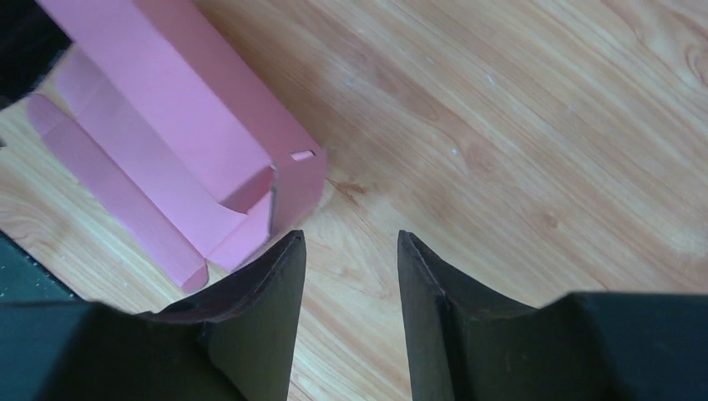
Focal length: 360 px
How far off is the slim pink card box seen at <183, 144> from whoever took this picture (centimetres)? Use a full sentence.

Along the camera's viewing axis, the slim pink card box is 12.1 cm out.

how far left-right is the slim pink card box relative to the hand
Use centimetres. Use a full sentence.

The TCP must translate sideways to align with the slim pink card box, by 5.1 cm left.

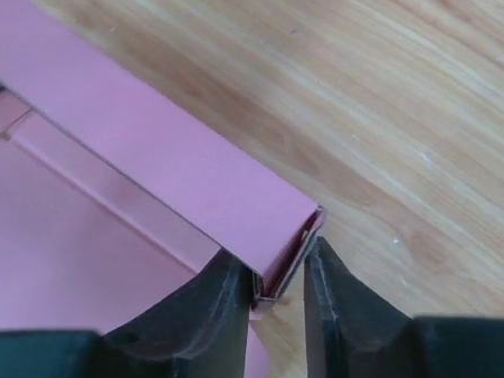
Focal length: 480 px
How far off is the slim pink card box seen at <40, 224> from whoever took this picture (centimetres)? Use a full sentence.

Along the camera's viewing axis, the slim pink card box seen at <40, 224> is 20.0 cm out.

how far left-right is the slim pink card box seen at <40, 224> relative to the hand
Use centimetres. Use a full sentence.

The TCP must translate sideways to align with the slim pink card box seen at <40, 224>, by 9.2 cm left.

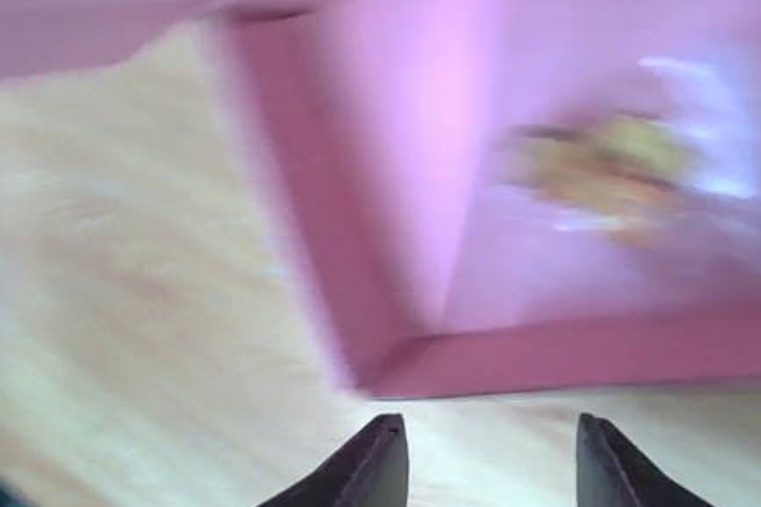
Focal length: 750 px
How far off is the slim pink card box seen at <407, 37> from whoever took this picture (centimetres)? Use a full sentence.

Along the camera's viewing axis, the slim pink card box is 14.9 cm out.

how far left-right is the slim pink card box relative to the hand
Use centimetres. Use a full sentence.

The TCP must translate sideways to align with the slim pink card box, by 1.1 cm left.

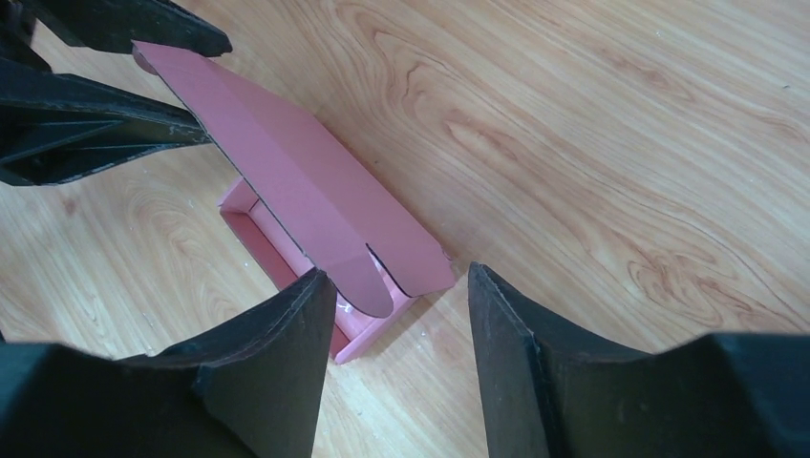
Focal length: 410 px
How far off is the slim pink card box seen at <308, 204> from whoever took this picture (centimetres)? Use a full sentence.

Along the camera's viewing axis, the slim pink card box seen at <308, 204> is 15.2 cm out.

how far left-right is the slim pink card box seen at <308, 204> relative to the hand
Use centimetres. Use a full sentence.

The TCP must translate sideways to align with the slim pink card box seen at <308, 204>, by 2.9 cm left.

